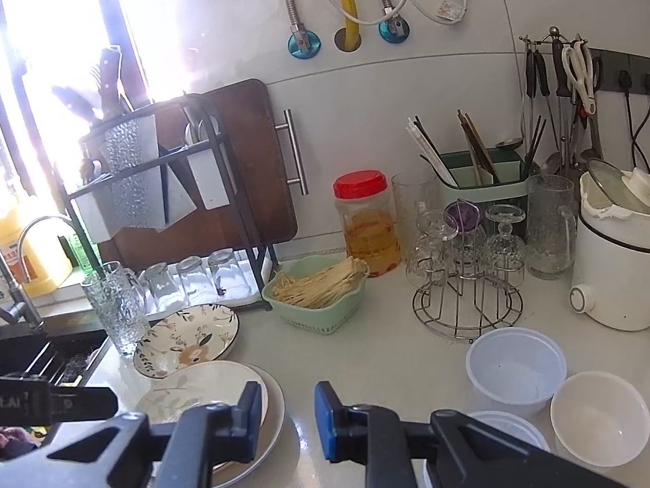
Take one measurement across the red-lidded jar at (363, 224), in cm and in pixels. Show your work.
True size ≈ 8.9 cm
Opposite edges: (342, 228), (393, 219)
Apparent size = √((393 - 342)² + (228 - 219)²) = 52 px
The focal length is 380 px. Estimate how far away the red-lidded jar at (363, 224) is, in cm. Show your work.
Depth = focal length × true size / apparent size = 380 × 8.9 / 52 = 65.0 cm
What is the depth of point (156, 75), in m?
0.600
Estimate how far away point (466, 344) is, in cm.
45.9
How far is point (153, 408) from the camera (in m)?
0.464
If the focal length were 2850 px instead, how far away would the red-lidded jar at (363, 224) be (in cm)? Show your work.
Depth = focal length × true size / apparent size = 2850 × 8.9 / 52 = 487.8 cm
